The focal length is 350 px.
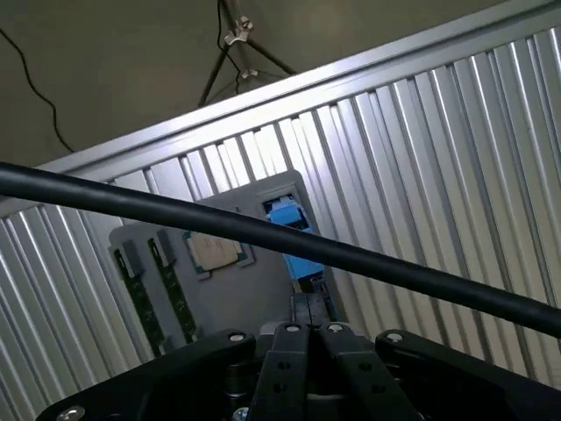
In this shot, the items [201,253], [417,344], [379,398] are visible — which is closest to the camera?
[379,398]

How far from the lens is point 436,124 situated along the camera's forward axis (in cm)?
34.4

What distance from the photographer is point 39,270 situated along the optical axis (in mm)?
363

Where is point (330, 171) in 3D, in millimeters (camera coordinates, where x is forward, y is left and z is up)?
(349, -50, 43)

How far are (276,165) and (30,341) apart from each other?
1.084 feet

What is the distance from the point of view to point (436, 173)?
35.0 centimetres

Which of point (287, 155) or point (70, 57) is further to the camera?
point (70, 57)

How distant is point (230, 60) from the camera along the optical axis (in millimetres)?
1045

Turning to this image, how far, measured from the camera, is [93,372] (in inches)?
14.83

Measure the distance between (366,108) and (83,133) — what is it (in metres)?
1.144

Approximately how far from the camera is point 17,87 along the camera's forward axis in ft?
3.850

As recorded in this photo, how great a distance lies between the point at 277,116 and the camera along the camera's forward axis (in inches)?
13.55

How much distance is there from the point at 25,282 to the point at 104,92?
996 mm

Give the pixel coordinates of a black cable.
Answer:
[132, 205]

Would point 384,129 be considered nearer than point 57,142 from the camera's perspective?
Yes

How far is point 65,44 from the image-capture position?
116.1cm

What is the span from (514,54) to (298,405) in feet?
1.324

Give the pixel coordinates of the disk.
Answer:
(302,267)

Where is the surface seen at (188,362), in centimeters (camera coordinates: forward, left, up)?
(9.1, 2.4, -4.0)
